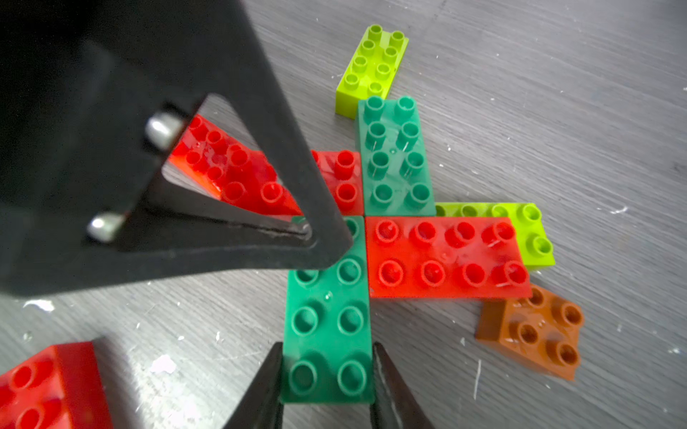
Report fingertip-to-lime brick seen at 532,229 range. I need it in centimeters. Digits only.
11.2
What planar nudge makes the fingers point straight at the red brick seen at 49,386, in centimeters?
left by 11.7; down by 1.5
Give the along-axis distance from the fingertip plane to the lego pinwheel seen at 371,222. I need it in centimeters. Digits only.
2.7
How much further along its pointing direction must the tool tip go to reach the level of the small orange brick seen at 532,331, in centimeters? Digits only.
1.0
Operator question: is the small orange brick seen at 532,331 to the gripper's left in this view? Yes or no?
no
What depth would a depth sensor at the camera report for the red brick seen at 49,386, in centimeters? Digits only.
9.9
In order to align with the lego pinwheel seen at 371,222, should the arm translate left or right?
right
